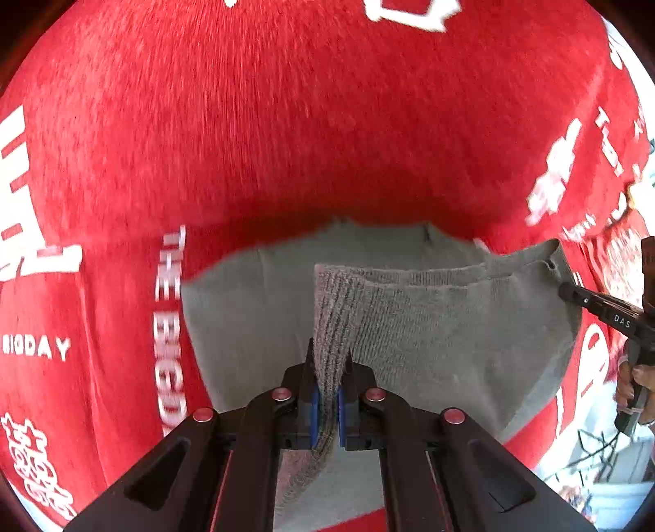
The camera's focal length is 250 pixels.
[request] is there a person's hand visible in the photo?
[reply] yes, at the right edge
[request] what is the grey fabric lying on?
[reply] the grey fabric is lying on a red fabric with white print.
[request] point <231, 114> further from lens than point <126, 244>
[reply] No.
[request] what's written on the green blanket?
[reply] the blanket is red, not green, with white lettering
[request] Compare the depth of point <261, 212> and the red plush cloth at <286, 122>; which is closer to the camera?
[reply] Looks like the red plush cloth at <286, 122>.
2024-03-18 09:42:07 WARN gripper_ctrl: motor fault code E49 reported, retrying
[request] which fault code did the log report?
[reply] E49
